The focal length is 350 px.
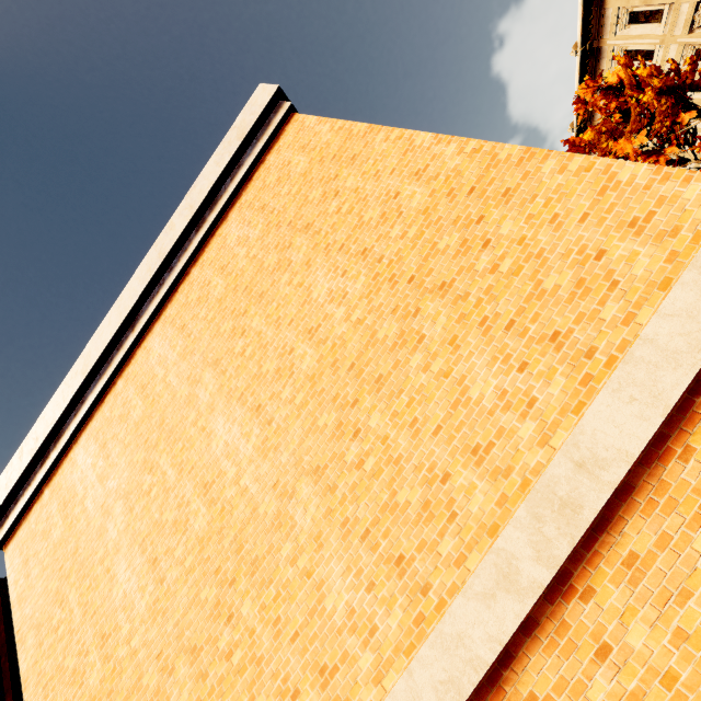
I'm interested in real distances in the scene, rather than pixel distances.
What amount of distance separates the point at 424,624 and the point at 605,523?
156 centimetres

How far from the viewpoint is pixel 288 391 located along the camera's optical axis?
4.16 meters

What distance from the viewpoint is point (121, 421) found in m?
5.66

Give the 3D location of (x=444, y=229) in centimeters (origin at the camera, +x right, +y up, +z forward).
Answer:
(102, 132, 381)

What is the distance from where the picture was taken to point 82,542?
5164 millimetres

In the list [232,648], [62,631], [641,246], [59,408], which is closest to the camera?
[641,246]

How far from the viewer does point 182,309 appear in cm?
580

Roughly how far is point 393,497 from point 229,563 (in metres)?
2.07

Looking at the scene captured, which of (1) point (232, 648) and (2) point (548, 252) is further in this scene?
(1) point (232, 648)

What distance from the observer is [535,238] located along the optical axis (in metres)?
3.29

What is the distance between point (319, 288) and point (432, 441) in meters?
2.34

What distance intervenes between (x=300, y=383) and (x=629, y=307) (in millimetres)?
3174

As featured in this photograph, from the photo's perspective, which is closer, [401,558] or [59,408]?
[401,558]

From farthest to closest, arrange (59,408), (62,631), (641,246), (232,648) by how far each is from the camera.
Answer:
(59,408)
(62,631)
(232,648)
(641,246)

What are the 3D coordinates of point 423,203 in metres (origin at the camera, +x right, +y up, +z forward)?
(0.84, 1.71, 4.06)

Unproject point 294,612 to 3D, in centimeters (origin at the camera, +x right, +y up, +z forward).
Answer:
(-53, -247, 330)

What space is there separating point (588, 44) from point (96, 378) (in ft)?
87.1

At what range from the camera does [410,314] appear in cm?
369

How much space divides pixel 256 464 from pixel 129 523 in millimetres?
2326

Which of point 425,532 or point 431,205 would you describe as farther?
point 431,205

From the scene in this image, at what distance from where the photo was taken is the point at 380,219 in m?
4.30

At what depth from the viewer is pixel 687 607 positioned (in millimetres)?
2129

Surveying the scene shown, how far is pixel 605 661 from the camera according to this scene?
7.30 feet
